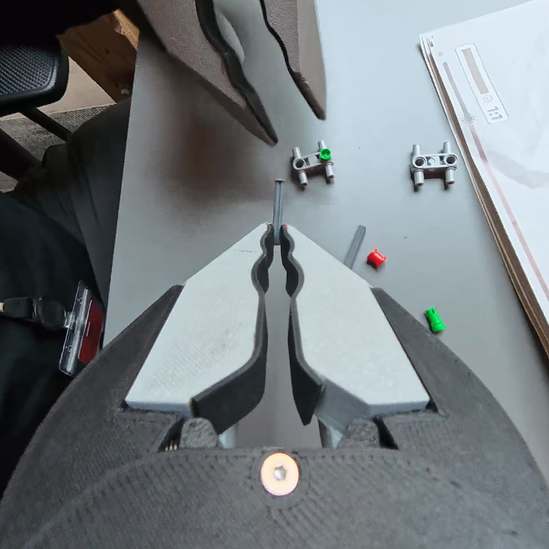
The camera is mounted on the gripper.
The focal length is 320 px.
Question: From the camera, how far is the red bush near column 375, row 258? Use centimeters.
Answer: ~17 centimeters

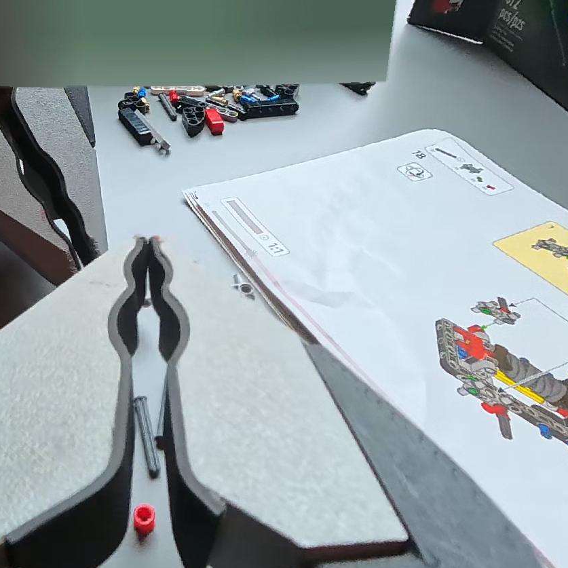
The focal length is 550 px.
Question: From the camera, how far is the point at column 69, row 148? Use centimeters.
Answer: ~22 centimeters

